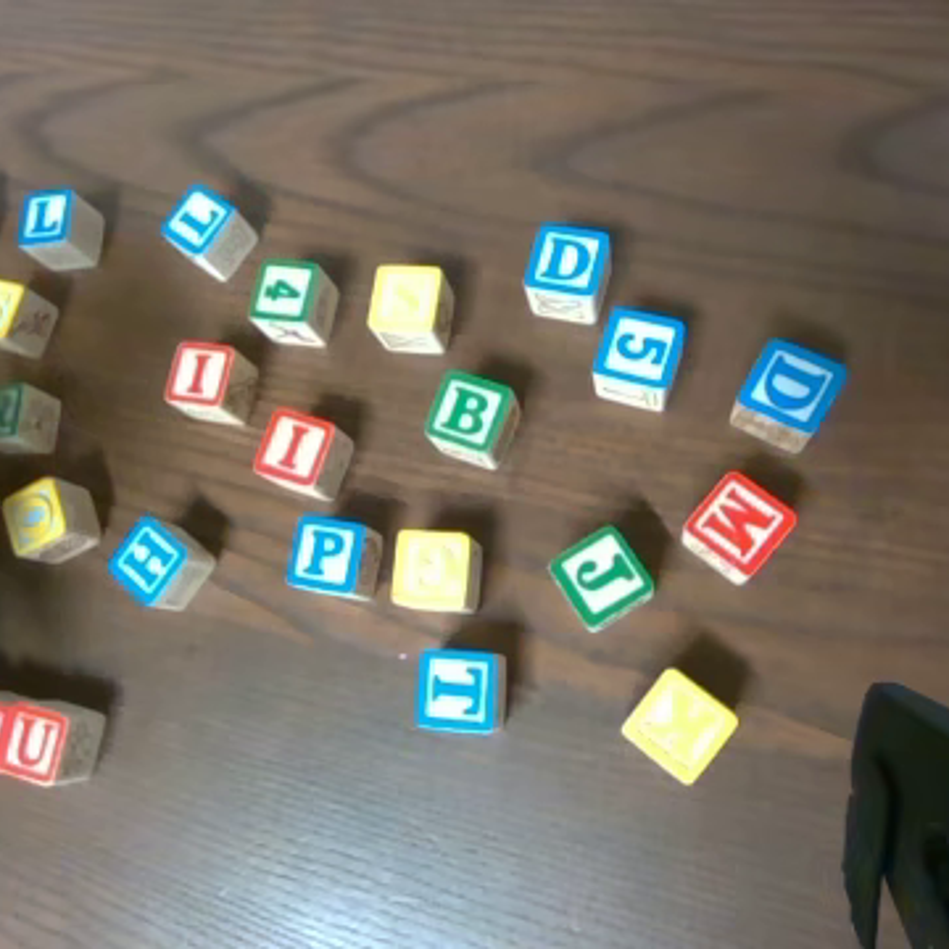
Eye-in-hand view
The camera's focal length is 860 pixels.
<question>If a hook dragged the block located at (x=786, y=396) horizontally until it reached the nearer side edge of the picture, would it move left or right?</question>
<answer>right</answer>
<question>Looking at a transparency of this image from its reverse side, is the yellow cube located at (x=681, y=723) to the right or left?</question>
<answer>left</answer>
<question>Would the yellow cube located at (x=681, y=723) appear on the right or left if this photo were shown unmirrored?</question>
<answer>right</answer>
